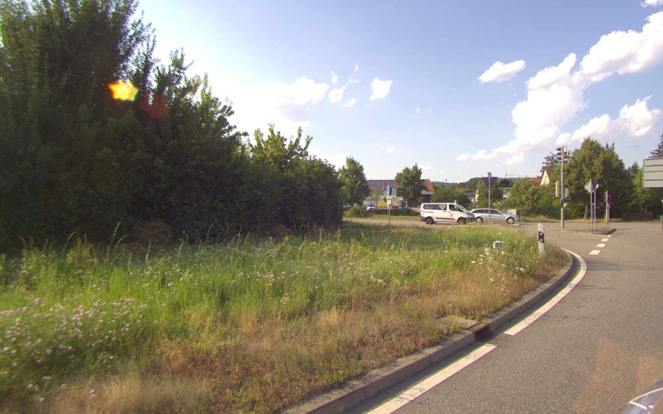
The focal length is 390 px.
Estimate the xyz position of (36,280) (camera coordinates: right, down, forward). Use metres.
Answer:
(-3.88, 0.92, 5.12)

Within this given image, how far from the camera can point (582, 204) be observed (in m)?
62.0

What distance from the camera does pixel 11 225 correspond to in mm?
10219

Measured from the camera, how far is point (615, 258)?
11.5 meters

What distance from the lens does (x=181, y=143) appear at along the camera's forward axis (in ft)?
42.2

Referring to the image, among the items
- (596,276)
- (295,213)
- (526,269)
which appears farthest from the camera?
(295,213)

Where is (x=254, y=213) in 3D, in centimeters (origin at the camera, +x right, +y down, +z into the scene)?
(-321, 28, 1626)

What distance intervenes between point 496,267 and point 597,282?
8.46 ft

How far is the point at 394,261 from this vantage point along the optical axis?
6.61 meters

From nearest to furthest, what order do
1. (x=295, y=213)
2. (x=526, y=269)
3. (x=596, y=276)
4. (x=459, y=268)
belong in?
(x=526, y=269) < (x=459, y=268) < (x=596, y=276) < (x=295, y=213)

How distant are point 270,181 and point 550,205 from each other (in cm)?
5296

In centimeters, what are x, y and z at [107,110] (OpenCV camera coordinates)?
(-781, -325, 1360)

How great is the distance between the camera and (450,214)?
119 feet

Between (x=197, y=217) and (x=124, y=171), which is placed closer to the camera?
(x=124, y=171)

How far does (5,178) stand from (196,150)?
17.1 feet

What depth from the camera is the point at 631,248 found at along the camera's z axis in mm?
14556

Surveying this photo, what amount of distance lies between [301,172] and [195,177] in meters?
6.30

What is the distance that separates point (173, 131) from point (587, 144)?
51.4 meters

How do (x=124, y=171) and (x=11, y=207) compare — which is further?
(x=124, y=171)

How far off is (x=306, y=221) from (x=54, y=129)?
10.4 meters

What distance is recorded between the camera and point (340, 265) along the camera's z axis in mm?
6892

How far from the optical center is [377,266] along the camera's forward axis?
6.95m

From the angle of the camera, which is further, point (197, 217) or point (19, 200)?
point (197, 217)
